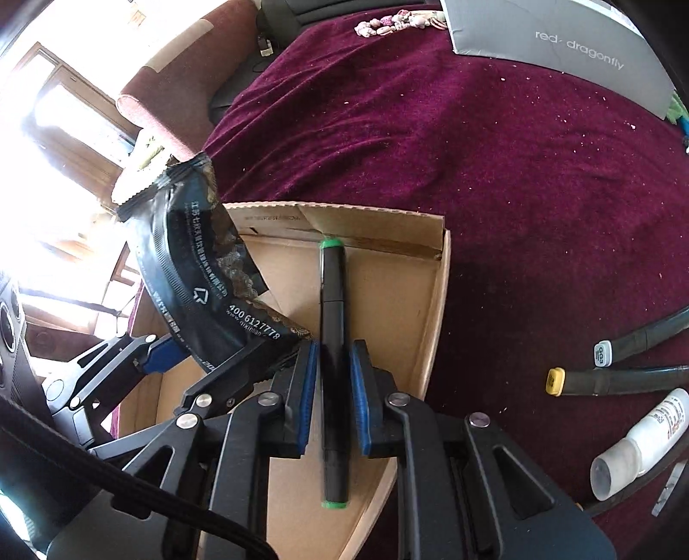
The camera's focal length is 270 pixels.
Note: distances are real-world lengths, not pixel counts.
Straight-line distance, the spot at column 396, row 365 to the spot at column 422, row 406: 1.9 inches.
Straight-line distance, the spot at column 350, row 118 to the spot at column 506, row 326: 7.4 inches.
Straight-line distance, the spot at column 383, row 89 to the spot at column 457, row 260: 6.6 inches.
